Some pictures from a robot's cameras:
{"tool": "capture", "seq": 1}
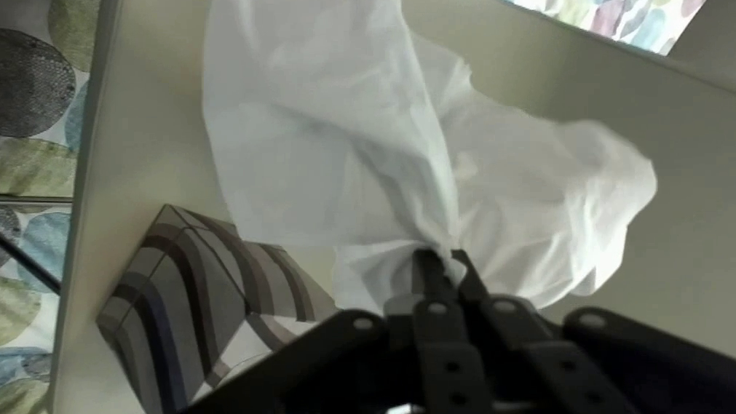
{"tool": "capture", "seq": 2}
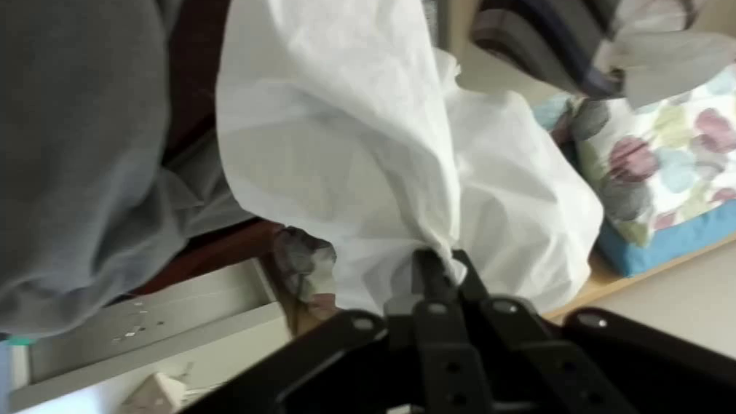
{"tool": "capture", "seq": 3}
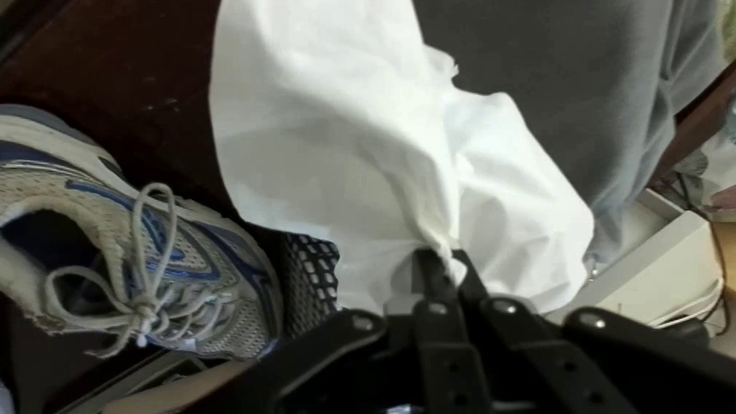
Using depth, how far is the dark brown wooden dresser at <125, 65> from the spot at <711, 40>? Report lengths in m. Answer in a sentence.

The estimated distance from the spot at <711, 40> to the dark brown wooden dresser at <125, 65> is 0.511 m.

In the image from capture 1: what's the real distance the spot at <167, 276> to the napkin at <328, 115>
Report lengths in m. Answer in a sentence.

Measured in 3D, the distance from the spot at <167, 276> to the napkin at <328, 115> is 0.251 m.

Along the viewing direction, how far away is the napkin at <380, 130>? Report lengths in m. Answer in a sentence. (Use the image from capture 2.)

The range from the camera to the napkin at <380, 130> is 0.156 m.

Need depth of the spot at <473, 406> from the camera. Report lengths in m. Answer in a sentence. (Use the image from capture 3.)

From where the picture was taken, the spot at <473, 406> is about 0.087 m away.

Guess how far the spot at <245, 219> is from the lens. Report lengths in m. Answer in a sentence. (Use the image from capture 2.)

The spot at <245, 219> is at a depth of 0.650 m.

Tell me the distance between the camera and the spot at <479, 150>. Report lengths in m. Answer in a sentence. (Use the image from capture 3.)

The depth of the spot at <479, 150> is 0.166 m.

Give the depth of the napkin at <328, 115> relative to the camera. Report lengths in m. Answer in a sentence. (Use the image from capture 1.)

Along the camera's viewing axis, the napkin at <328, 115> is 0.159 m out.

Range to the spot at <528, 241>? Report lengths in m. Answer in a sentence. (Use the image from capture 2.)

Judging by eye, the spot at <528, 241> is 0.167 m from the camera.

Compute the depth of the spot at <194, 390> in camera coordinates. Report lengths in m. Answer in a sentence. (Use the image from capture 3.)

The scene depth at the spot at <194, 390> is 0.431 m.

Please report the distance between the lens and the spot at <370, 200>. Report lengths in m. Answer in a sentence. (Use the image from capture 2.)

Measured from the camera, the spot at <370, 200> is 0.166 m away.

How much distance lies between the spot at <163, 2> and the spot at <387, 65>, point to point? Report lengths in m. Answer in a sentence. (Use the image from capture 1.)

Measured in 3D, the distance from the spot at <163, 2> to the spot at <387, 65> is 0.227 m.

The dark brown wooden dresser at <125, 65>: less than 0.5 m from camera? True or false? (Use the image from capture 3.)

True

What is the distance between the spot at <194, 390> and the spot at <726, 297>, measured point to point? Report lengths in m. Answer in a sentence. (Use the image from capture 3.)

Taking depth into account, the spot at <194, 390> and the spot at <726, 297> are 1.030 m apart.

